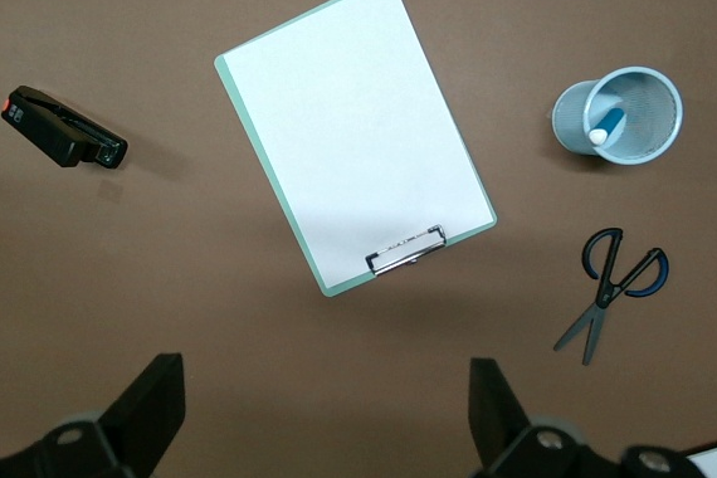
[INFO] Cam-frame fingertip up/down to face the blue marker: Up.
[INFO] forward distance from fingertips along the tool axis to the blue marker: 0.275m.
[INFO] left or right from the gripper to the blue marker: Right.
